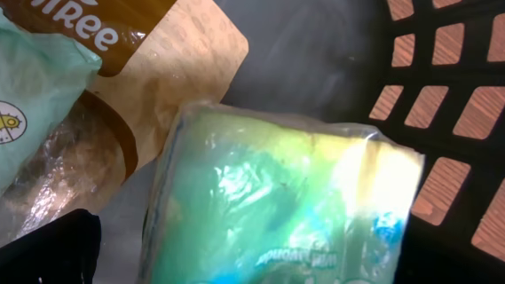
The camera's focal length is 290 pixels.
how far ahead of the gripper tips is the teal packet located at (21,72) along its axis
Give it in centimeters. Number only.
1.2
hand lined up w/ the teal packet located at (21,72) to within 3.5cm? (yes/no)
No
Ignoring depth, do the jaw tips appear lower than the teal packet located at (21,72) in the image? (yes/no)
Yes
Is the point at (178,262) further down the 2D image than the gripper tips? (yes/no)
Yes
